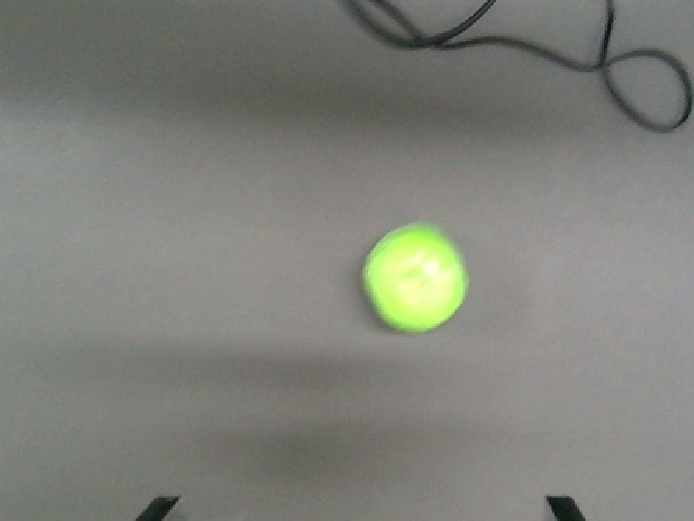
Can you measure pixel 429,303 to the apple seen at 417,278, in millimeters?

~18 mm

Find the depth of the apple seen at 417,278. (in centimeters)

38.3 cm, roughly.

